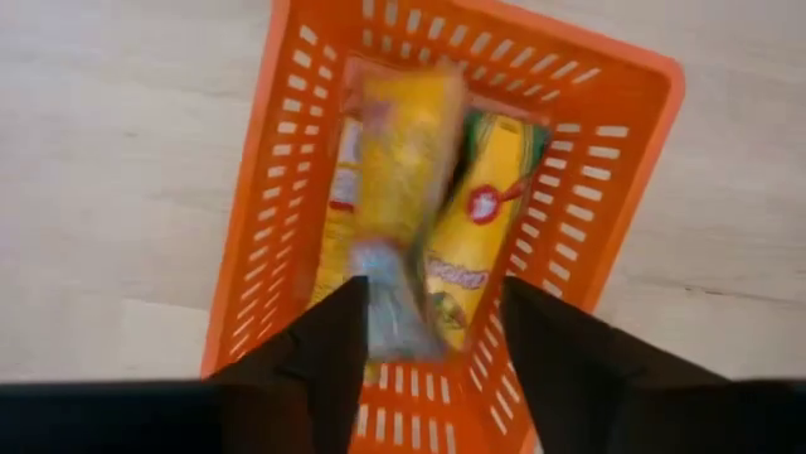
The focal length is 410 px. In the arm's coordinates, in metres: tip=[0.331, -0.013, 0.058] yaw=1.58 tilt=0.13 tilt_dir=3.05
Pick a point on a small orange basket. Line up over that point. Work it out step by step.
Small orange basket: at (605, 216)
Going straight down, the gripper lands at: (429, 251)
Gap right in the image ≈ 0.051 m
Gap up in the image ≈ 0.018 m
Image right, in the arm's axes = (cos(yaw), sin(yaw)) = (cos(1.58), sin(1.58)) = (-0.009, 1.000)
Image up, in the arm's axes = (-sin(yaw), cos(yaw)) = (-1.000, -0.009)
Move = gap right · image right + gap up · image up = 0.051 · (-0.009, 1.000) + 0.018 · (-1.000, -0.009) = (-0.018, 0.051) m
New position = tip + move = (0.331, -0.013) + (-0.018, 0.051) = (0.313, 0.038) m
Distance to move = √((-0.018)² + 0.051²) = 0.054 m
Lined up before the move (within 0.02 m)? 0.054 ≥ 0.02, so no
